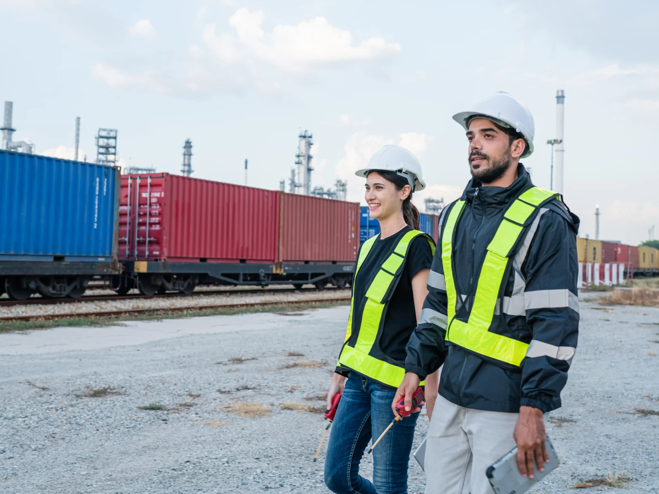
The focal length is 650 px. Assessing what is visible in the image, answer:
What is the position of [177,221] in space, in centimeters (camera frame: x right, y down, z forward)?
(-402, -68, 1717)

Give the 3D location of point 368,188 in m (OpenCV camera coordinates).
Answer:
(0.17, -0.26, 2.87)

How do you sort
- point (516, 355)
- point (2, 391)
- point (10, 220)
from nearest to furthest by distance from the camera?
point (516, 355) → point (2, 391) → point (10, 220)

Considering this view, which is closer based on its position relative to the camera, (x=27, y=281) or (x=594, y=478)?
(x=594, y=478)

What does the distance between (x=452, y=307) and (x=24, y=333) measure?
964cm

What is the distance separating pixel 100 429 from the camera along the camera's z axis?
4.98m

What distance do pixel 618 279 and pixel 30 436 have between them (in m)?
31.0

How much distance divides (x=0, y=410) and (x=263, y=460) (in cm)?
252

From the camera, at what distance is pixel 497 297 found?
1996 millimetres

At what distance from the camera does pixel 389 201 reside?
2798 mm

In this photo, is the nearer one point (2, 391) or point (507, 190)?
point (507, 190)

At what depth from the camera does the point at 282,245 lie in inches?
813

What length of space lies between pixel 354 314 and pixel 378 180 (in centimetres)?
60

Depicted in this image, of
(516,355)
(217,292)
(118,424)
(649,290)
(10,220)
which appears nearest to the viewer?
(516,355)

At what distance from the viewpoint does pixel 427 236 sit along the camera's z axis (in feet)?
8.79

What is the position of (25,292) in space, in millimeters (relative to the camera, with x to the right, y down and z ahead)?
(-7011, 1050, 15013)

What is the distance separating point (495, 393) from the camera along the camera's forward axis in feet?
6.40

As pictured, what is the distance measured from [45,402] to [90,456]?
1.61 m

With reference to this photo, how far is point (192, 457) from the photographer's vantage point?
172 inches

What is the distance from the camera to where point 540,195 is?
6.73 feet

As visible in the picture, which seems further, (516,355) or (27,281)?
(27,281)

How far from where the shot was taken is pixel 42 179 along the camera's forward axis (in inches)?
574

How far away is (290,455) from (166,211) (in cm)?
1333
